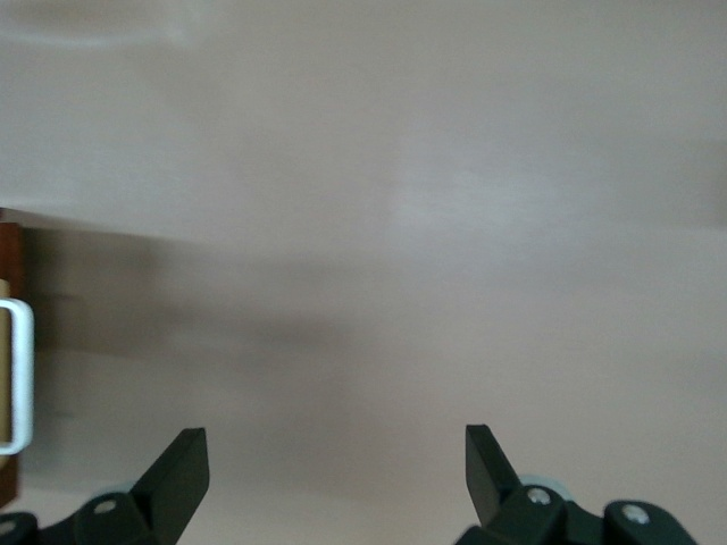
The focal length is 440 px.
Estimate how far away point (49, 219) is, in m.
0.59
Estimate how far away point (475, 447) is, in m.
0.14
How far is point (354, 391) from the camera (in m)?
0.59
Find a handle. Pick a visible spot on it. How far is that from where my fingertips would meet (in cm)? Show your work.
Where the fingertips would meet: at (337, 434), depth: about 16.4 cm
Handle: at (21, 391), depth: about 46.2 cm
Ahead = object depth - fingertip depth = 46.2 - 16.4 = 29.8 cm
Right of the fingertips: about -35.5 cm
Down from the fingertips: about 6.4 cm
Total distance = sqrt(ahead^2 + right^2 + down^2) = sqrt(29.8^2 + (-35.5)^2 + 6.4^2) = 46.8 cm
